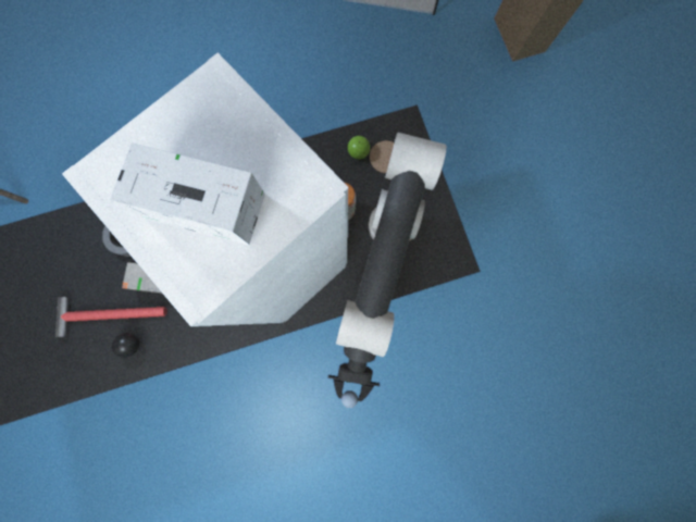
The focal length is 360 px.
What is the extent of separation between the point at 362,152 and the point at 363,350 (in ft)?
1.91

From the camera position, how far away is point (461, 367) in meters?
1.65

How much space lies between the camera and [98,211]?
17.56 inches

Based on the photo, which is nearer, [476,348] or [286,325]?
[286,325]

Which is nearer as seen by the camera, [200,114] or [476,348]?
[200,114]

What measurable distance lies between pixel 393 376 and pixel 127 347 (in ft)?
3.54

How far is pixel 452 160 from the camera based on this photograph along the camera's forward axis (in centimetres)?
181.0

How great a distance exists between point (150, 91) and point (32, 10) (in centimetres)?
82.1

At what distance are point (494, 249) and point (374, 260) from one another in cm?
110.8

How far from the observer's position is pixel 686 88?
1.88 meters

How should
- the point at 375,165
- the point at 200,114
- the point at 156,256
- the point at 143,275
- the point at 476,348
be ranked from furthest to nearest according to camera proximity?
the point at 476,348
the point at 375,165
the point at 143,275
the point at 200,114
the point at 156,256

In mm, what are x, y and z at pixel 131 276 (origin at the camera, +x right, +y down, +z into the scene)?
(-597, 43, 996)

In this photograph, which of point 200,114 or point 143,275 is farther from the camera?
point 143,275

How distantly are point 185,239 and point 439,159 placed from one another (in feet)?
1.90

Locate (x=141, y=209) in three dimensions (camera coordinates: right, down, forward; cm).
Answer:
(-21.6, -5.4, 37.9)

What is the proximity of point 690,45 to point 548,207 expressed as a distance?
122.4cm

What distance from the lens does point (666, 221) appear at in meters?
1.77

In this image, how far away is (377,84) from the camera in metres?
1.87

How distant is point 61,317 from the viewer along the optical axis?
1018 millimetres

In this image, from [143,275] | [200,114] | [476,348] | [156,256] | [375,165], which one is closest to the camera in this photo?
[156,256]

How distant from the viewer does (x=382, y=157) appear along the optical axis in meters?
1.12

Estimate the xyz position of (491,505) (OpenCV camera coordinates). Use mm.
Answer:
(615, 1049, 1557)

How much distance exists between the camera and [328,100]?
6.094 ft
